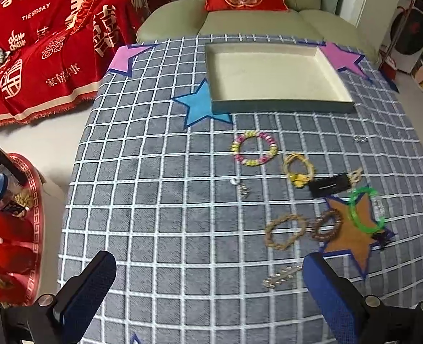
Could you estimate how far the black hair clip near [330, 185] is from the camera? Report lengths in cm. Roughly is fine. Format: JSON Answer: {"value_cm": 32}
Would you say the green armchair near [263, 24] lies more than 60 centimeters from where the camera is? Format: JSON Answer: {"value": true}
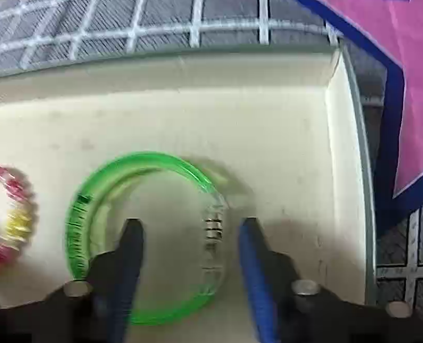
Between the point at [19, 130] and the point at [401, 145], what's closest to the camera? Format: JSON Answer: {"value": "point at [401, 145]"}
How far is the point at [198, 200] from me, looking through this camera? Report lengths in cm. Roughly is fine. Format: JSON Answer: {"value_cm": 15}
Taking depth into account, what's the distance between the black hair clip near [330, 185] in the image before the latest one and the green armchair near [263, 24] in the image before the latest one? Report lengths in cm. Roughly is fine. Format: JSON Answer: {"value_cm": 78}
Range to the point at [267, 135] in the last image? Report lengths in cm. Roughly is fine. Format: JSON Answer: {"value_cm": 15}
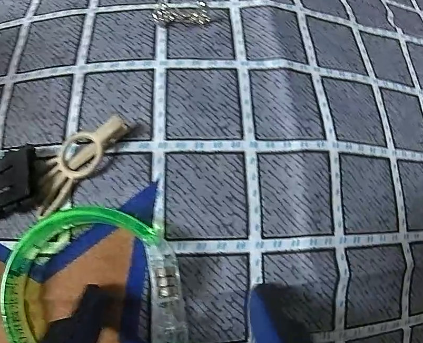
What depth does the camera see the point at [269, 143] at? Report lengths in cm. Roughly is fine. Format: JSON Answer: {"value_cm": 12}
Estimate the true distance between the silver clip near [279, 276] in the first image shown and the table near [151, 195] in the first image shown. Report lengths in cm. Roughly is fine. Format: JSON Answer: {"value_cm": 22}
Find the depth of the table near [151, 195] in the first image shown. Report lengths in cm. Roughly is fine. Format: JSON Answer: {"value_cm": 32}
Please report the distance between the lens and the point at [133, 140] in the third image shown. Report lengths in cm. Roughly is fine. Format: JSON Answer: {"value_cm": 12}
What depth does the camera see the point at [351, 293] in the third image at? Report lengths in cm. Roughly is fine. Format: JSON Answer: {"value_cm": 11}
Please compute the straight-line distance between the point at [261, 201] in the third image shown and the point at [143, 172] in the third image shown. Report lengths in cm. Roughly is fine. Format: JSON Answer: {"value_cm": 4}
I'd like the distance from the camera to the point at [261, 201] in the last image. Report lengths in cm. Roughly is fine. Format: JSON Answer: {"value_cm": 11}
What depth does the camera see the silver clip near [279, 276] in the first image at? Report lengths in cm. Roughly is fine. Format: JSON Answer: {"value_cm": 26}
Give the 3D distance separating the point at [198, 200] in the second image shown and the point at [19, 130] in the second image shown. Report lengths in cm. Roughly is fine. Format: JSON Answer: {"value_cm": 12}
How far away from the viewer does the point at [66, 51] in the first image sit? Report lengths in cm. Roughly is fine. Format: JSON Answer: {"value_cm": 83}
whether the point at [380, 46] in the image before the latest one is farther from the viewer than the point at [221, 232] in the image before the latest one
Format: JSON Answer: {"value": true}
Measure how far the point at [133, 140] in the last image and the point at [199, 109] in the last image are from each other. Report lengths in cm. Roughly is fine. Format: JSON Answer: {"value_cm": 3}
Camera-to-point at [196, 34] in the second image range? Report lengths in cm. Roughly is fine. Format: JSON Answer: {"value_cm": 17}
